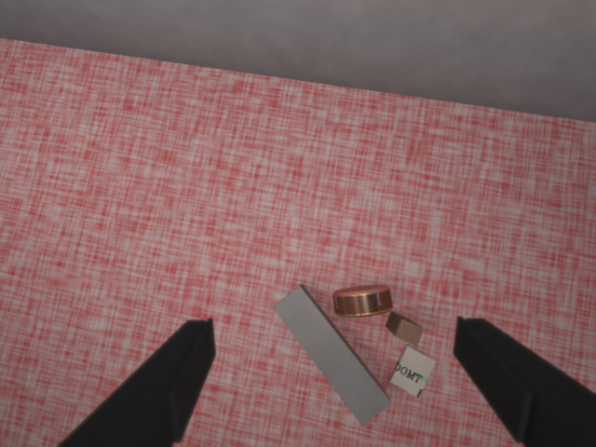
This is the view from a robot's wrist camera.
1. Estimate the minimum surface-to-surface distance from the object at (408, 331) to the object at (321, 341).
6.3 centimeters
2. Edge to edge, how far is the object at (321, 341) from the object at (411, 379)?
1.4 centimeters
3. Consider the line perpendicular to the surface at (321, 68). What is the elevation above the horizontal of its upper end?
0°
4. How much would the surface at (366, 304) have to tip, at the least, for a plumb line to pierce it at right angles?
1°
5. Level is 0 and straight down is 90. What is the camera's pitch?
82°
